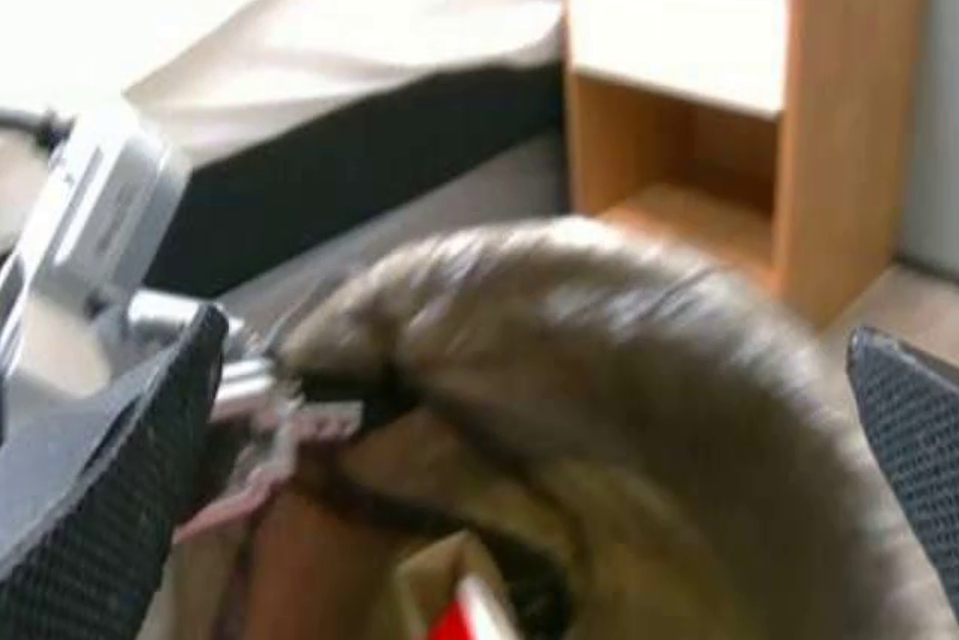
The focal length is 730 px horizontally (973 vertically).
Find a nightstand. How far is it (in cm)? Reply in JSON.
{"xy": [739, 33], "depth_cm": 87.4}
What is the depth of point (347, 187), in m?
1.02
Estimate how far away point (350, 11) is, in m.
0.94
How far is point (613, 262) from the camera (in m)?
0.24
